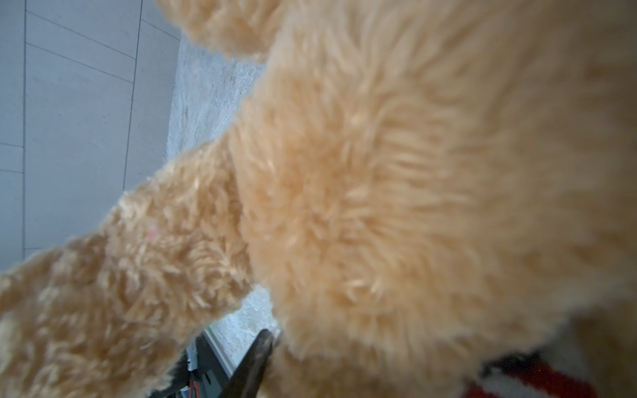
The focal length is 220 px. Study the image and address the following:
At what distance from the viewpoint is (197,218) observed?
0.08 metres

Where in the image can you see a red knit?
[544, 382]

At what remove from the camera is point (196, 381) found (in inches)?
10.24

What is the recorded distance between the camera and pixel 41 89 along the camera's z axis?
0.34 m

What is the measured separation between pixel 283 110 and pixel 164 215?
5.5 cm

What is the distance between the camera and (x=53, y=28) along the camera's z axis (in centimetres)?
33.0

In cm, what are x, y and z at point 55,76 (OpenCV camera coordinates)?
(-38.5, -20.1, 34.5)

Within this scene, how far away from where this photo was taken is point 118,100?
1.311ft

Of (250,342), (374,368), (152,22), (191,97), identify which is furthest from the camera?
(152,22)

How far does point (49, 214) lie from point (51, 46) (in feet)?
0.82

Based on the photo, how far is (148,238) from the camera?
0.260ft

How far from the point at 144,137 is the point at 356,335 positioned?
534mm

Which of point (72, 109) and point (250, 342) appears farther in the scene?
point (72, 109)

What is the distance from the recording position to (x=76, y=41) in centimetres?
34.7

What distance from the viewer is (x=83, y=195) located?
1.342ft

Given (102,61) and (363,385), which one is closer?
(363,385)

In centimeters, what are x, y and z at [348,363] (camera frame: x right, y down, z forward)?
(1.2, 3.9, 6.3)
